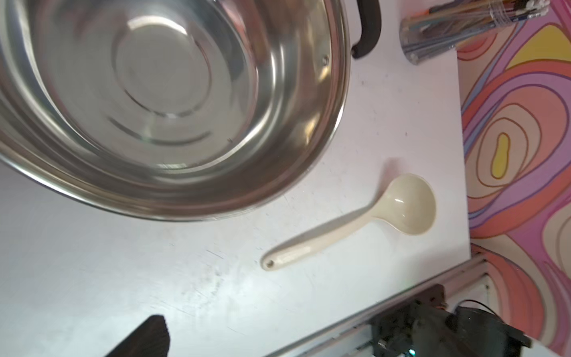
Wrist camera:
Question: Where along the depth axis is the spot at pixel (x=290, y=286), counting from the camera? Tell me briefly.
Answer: 33.2cm or so.

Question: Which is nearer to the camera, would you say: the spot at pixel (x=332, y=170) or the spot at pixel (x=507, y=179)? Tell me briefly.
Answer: Should be the spot at pixel (x=332, y=170).

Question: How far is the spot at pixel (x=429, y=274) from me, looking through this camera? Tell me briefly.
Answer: 49.3cm from the camera.

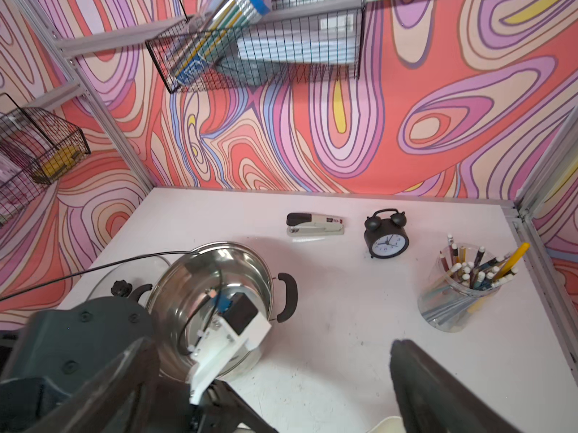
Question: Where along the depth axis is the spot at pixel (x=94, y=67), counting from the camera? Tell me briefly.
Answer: 67.5cm or so.

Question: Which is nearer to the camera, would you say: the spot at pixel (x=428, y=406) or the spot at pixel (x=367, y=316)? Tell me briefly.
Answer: Should be the spot at pixel (x=428, y=406).

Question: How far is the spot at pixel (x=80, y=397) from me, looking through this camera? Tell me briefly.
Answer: 6.4cm from the camera.

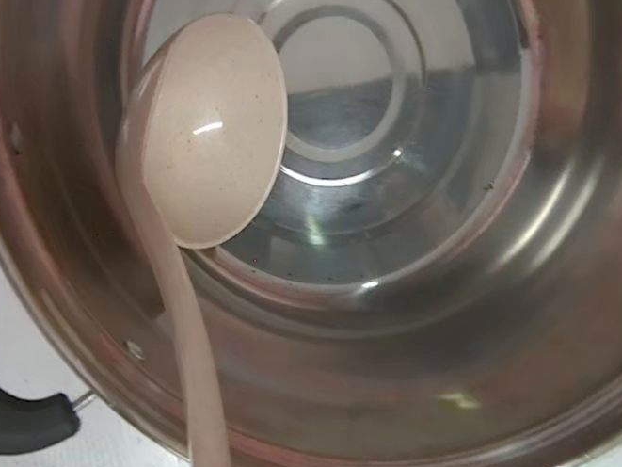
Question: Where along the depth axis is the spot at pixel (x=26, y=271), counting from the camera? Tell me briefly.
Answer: 17.9cm or so.

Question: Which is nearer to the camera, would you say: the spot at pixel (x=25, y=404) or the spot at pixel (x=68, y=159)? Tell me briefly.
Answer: Should be the spot at pixel (x=25, y=404).

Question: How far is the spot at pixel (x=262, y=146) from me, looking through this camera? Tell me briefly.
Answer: 26.7cm from the camera.

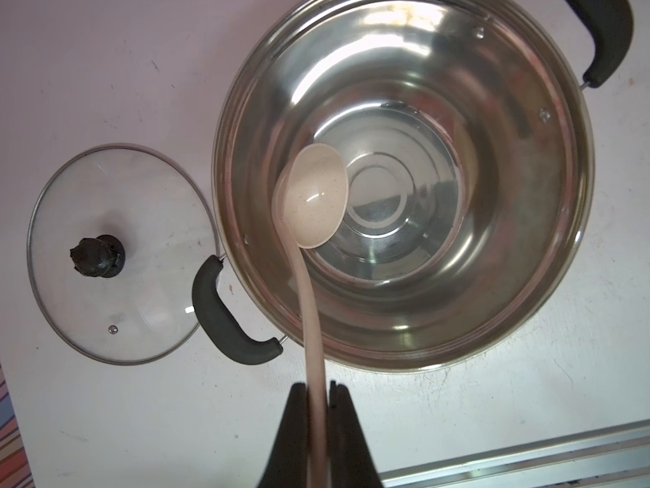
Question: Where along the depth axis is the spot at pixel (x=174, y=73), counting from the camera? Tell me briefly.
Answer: 32.8cm or so.

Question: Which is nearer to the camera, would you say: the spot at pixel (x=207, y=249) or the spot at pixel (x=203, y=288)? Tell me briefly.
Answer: Should be the spot at pixel (x=203, y=288).

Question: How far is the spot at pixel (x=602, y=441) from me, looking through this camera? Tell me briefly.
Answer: 30.6cm from the camera.

